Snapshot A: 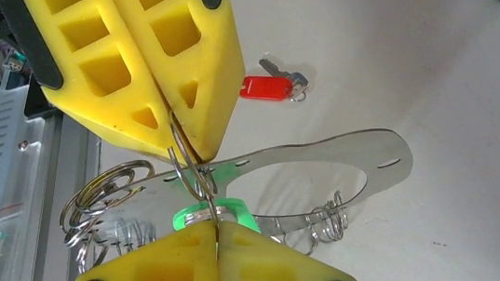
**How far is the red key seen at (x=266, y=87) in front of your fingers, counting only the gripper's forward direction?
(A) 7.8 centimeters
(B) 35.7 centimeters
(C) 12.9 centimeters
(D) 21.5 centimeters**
D

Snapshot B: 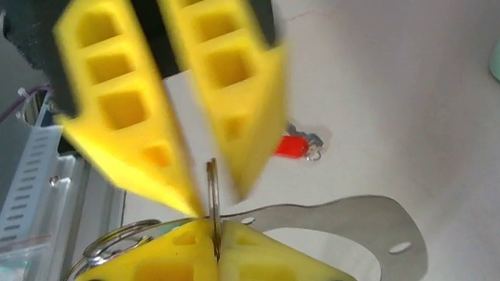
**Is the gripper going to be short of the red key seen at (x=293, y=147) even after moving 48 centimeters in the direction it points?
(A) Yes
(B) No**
B

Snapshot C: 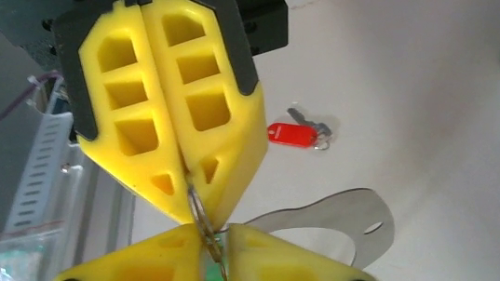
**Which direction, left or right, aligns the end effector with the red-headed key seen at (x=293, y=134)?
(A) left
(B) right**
B

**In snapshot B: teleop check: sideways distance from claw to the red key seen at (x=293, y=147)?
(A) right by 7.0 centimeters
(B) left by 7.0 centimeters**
A

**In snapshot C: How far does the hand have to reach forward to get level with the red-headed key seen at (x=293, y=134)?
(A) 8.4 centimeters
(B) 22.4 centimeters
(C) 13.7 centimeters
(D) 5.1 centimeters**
B

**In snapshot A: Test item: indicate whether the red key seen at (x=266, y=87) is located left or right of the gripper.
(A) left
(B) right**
B

